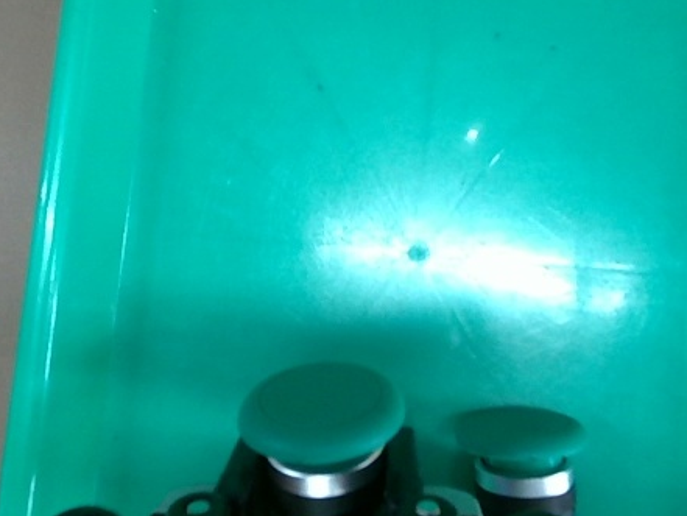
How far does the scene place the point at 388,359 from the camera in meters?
0.206

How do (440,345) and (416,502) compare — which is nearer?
(416,502)

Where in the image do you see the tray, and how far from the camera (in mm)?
[413,105], 211 mm

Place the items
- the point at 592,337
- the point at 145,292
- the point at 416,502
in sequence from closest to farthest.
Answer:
the point at 416,502, the point at 592,337, the point at 145,292

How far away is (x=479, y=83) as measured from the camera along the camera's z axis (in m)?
0.208

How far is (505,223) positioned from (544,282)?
0.024 meters

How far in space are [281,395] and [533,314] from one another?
0.093m

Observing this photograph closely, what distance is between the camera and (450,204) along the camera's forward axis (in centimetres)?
20.7

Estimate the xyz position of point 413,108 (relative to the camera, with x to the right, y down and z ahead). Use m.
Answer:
(0.025, -0.053, 0.211)

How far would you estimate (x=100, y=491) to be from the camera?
0.216m

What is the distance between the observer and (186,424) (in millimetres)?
214

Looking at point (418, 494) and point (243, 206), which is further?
point (243, 206)

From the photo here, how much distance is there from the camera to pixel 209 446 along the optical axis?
0.698ft

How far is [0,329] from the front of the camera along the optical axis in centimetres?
22.7

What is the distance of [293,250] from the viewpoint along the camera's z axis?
213 mm

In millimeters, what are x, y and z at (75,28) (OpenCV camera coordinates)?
(-88, -76, 200)

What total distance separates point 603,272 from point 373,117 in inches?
3.75

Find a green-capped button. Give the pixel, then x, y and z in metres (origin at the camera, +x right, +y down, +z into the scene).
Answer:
(321,417), at (-0.005, 0.038, 0.146)

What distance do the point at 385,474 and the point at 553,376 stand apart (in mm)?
86
